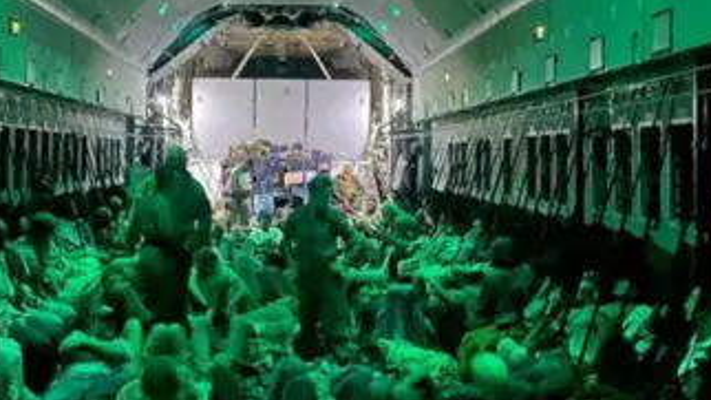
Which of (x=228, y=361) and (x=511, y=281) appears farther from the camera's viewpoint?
(x=511, y=281)

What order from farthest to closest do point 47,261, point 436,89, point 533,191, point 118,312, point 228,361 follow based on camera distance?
1. point 436,89
2. point 533,191
3. point 47,261
4. point 118,312
5. point 228,361

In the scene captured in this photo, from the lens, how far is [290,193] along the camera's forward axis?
88.5 feet

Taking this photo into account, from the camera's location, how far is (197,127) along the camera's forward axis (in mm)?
30792

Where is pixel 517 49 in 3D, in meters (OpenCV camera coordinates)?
(1.86, -1.73, 13.60)

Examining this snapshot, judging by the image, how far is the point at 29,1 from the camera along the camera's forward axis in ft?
42.6

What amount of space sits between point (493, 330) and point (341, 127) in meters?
23.7

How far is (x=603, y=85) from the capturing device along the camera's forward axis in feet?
34.2

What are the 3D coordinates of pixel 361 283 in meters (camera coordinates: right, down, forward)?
(0.05, 0.76, 10.60)

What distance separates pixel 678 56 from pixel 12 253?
581 centimetres

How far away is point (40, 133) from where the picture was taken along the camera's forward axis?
15.2m

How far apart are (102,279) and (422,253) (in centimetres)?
569

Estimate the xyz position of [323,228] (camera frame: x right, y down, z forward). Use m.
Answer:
(-0.25, 0.22, 8.99)

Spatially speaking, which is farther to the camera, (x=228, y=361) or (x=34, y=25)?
(x=34, y=25)

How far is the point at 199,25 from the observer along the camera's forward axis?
25.9 m

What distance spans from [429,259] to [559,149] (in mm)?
2138

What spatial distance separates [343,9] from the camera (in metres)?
25.0

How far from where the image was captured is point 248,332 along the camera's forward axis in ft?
24.9

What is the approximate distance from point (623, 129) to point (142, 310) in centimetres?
430

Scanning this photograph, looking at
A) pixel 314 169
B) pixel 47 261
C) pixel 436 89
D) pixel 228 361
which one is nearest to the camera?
pixel 228 361

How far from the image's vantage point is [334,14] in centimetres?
2570

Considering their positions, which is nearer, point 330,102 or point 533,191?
point 533,191

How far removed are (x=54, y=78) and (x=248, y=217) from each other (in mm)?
7273
